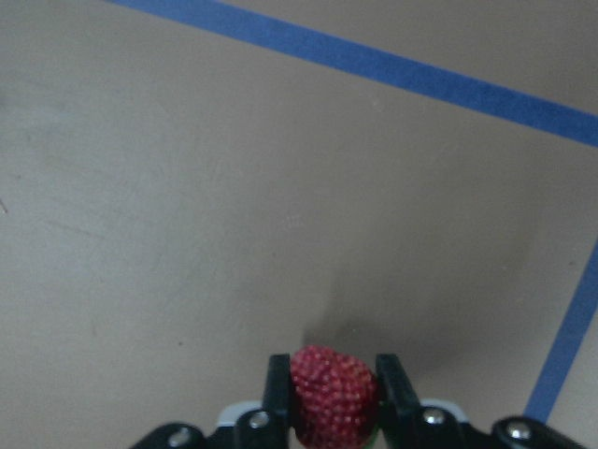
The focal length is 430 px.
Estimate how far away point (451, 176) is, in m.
0.173
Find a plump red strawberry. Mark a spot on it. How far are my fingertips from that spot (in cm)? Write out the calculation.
Where the fingertips would meet: at (333, 382), depth ≈ 16.0 cm
Plump red strawberry: at (334, 385), depth ≈ 13.5 cm
Ahead = object depth − fingertip depth = 13.5 − 16.0 = -2.5 cm
Right of the fingertips ≈ -0.1 cm
Down from the fingertips ≈ -0.8 cm
Distance = √(ahead² + right² + down²) = √((-2.5)² + (-0.1)² + (-0.8)²) = 2.6 cm
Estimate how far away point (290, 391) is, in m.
0.139
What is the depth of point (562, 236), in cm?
17.5
